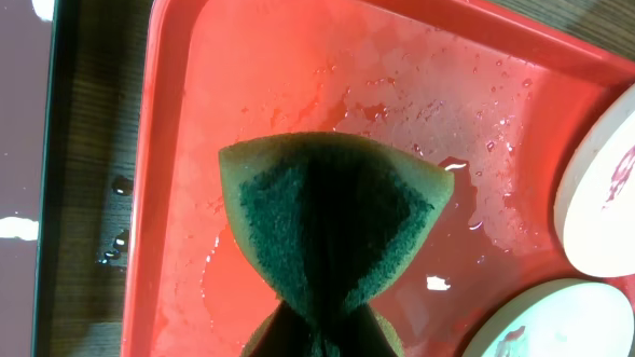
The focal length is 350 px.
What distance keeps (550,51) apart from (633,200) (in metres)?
0.156

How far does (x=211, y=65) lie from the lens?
0.485 feet

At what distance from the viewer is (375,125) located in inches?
7.03

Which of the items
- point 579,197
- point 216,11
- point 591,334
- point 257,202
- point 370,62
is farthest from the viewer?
point 591,334

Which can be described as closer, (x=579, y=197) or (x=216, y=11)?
(x=216, y=11)

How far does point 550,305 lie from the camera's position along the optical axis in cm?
27.2

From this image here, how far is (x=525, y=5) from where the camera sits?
0.575 feet

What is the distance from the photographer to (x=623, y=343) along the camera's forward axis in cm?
31.4

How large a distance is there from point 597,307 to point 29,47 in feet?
1.348

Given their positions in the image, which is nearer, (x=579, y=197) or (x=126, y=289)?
(x=126, y=289)

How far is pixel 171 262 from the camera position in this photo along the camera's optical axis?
0.181 m

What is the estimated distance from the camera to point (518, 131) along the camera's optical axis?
0.669ft

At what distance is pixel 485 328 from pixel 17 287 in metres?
0.297

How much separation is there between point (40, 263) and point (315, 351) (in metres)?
0.160

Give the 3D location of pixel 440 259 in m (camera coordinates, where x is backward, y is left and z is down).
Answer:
(-0.232, -0.082, 0.054)

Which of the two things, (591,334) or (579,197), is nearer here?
(579,197)

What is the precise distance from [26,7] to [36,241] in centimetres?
9.8

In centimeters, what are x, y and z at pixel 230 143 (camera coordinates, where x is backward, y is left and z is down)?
(-16.4, 4.0, -1.6)

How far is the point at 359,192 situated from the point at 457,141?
0.142m

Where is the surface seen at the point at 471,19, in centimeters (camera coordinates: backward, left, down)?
(-15.8, -7.2, -7.4)

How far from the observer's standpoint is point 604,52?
179mm

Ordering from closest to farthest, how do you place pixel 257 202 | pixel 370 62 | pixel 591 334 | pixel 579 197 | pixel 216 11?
pixel 257 202 < pixel 216 11 < pixel 370 62 < pixel 579 197 < pixel 591 334

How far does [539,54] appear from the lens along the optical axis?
179 millimetres
